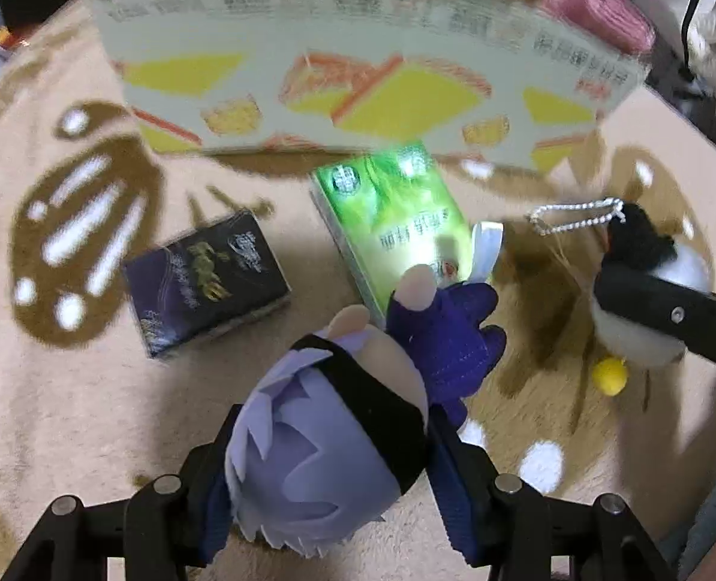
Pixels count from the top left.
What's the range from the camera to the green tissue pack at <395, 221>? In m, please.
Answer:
Estimated at 0.150 m.
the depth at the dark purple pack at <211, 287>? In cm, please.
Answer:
The camera is 13.9 cm from the dark purple pack at <211, 287>.
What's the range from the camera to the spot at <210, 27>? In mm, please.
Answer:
114 mm or so.
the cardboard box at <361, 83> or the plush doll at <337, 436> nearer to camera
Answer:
Should be the plush doll.
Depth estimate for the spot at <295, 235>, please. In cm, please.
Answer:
It's roughly 17.4 cm from the lens.
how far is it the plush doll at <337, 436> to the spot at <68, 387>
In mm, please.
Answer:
About 148 mm, straight-line.
